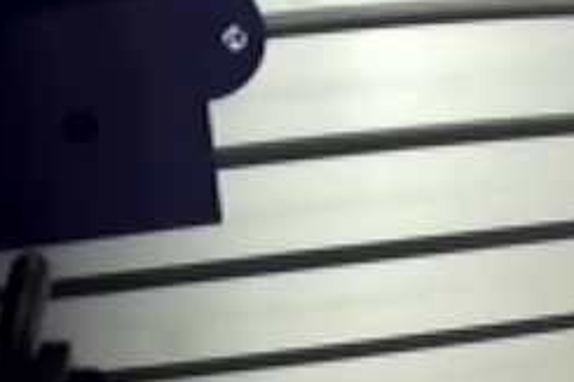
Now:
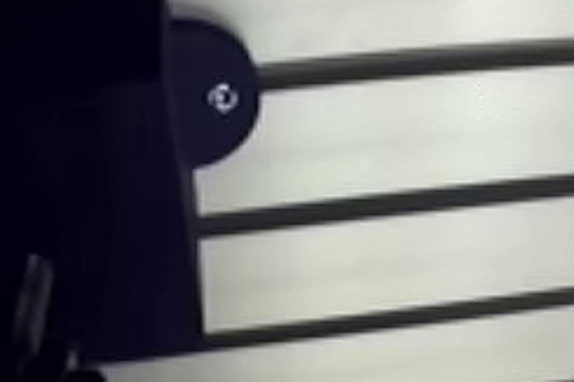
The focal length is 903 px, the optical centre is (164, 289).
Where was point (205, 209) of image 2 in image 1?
[218, 140]
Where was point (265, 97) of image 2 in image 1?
[269, 41]
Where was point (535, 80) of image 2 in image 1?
[496, 32]
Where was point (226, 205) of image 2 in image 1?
[235, 138]
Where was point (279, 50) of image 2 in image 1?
[281, 2]
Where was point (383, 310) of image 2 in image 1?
[371, 241]
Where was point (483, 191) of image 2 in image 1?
[456, 132]
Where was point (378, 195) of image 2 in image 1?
[365, 135]
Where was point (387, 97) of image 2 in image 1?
[371, 44]
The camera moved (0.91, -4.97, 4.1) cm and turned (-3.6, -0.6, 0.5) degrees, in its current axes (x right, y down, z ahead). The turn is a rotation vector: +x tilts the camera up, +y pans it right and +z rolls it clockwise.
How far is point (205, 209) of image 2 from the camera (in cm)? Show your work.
In image 1: (218, 140)
Lens distortion: small
With the camera's turn undone = (218, 140) rotated by (3.6, 0.6, -0.5) degrees = (227, 80)
Disparity in y = 80 - 209 = -129 px
Pixels from centre = 80 - 289 = -209 px
Depth = (focal length · move down - pixels from centre · move ahead) / disparity = (903 · (-4.97) - (-209) · 4.1) / (-129) = (-4487.91 - (-856.9)) / (-129) = -3631.01 / (-129) = 28.1 cm
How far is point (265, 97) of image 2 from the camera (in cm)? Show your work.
In image 1: (269, 41)
Lens distortion: too large to triangulate
Depth by eye ≈ 25.9 cm
